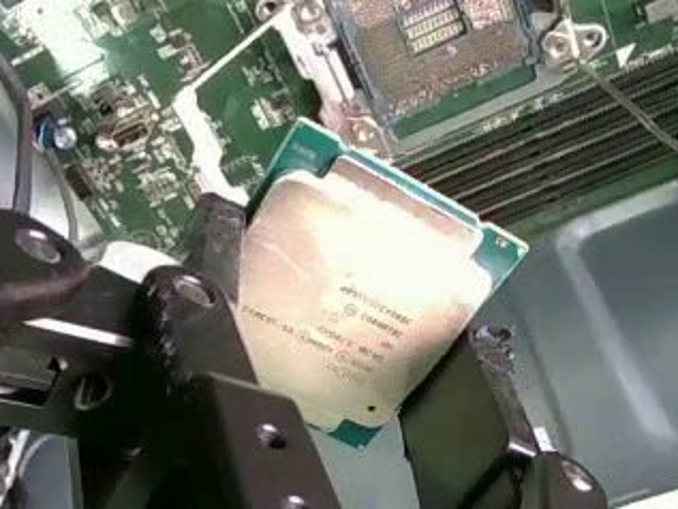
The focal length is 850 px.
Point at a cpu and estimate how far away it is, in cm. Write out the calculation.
Pixel: (360, 315)
Opposite edges: (244, 231), (448, 352)
Apparent size = sqrt((448 - 244)**2 + (352 - 231)**2) = 237 px
Actual size ~ 4.3 cm
Depth = focal length * actual size / apparent size = 850 * 4.3 / 237 = 15.4 cm
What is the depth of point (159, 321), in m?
0.105
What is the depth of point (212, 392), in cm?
9.0
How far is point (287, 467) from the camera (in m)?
0.085
